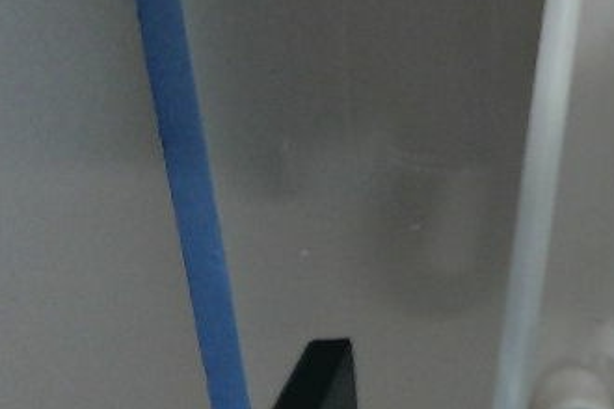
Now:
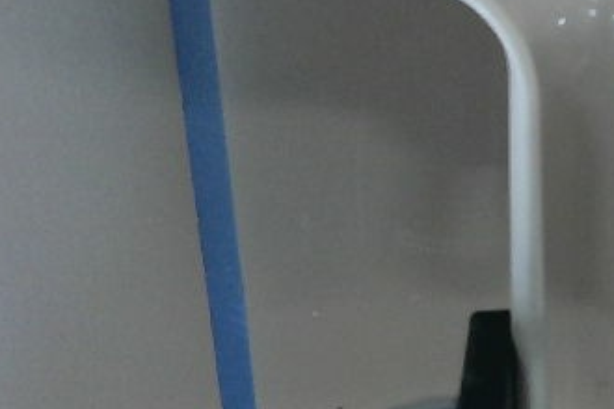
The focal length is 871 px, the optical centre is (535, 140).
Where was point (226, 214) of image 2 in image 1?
[194, 142]
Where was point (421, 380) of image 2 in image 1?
[427, 323]
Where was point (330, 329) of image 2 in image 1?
[321, 271]
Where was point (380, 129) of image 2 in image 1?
[364, 31]
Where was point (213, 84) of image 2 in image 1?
out of view
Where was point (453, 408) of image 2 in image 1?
on the gripper
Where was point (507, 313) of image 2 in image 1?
on the gripper
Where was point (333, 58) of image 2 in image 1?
out of view
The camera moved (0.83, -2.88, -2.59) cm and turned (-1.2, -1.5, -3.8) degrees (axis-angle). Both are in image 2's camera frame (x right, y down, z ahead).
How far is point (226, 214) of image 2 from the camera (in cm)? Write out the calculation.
Match in image 1: (194, 142)
Lens distortion: small
Without the rotation = (194, 142) rotated by (1.2, 1.5, 3.8) degrees = (221, 102)
Shift in y = 102 − 214 = -112 px
Pixels from centre = 102 − 140 = -38 px
Depth = (focal length × move down − pixels from centre × move ahead) ÷ shift = (871 × (-2.88) − (-38) × (-2.59)) ÷ (-112) = (-2508.48 − 98.42) ÷ (-112) = -2606.9 ÷ (-112) = 23.3 cm
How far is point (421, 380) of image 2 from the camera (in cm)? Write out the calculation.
Match in image 1: (427, 323)
Lens distortion: small
Without the rotation = (427, 323) rotated by (1.2, 1.5, 3.8) degrees = (439, 297)
Shift in y = 297 − 380 = -83 px
Pixels from centre = 297 − 140 = 157 px
Depth = (focal length × move down − pixels from centre × move ahead) ÷ shift = (871 × (-2.88) − 157 × (-2.59)) ÷ (-83) = (-2508.48 − (-406.63)) ÷ (-83) = -2101.85 ÷ (-83) = 25.3 cm
